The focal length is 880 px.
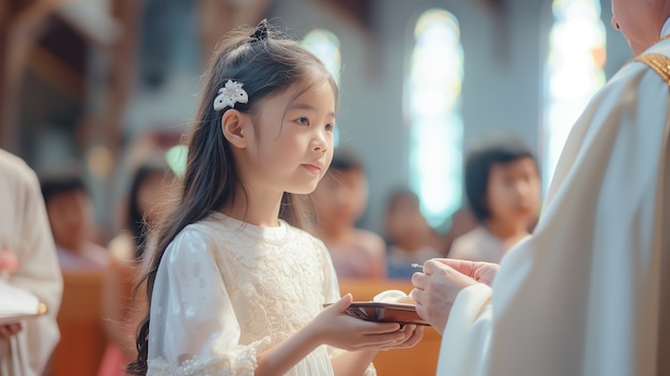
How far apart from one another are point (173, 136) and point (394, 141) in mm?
4331

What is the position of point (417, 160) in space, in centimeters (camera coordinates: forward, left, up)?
(1566, -147, 49)

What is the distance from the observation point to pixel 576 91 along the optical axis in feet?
46.1

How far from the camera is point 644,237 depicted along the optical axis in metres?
1.78

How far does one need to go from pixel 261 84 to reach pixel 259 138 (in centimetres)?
14

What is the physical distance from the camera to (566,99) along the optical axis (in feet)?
46.7

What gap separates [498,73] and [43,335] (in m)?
12.4

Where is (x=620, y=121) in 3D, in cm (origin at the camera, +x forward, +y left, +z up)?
(185, -60, 14)

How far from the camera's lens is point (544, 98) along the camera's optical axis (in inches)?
576

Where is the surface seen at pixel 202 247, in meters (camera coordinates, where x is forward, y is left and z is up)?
(2.11, 0.32, -0.14)

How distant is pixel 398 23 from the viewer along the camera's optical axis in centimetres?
1564

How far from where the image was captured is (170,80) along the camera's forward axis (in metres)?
17.1

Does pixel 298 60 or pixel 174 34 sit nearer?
pixel 298 60

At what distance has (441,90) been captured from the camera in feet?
50.5

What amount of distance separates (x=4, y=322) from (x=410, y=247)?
207 inches

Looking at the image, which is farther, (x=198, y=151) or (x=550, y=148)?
(x=550, y=148)

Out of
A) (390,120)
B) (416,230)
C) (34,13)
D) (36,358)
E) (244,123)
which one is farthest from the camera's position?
(390,120)

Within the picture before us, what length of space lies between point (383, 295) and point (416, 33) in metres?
13.7

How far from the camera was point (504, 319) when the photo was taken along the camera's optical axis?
1.82 metres

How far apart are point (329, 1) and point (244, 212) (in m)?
14.1

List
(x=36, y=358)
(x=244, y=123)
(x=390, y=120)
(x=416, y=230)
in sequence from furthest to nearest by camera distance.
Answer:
(x=390, y=120), (x=416, y=230), (x=36, y=358), (x=244, y=123)

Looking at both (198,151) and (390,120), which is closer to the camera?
(198,151)

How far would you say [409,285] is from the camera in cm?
457
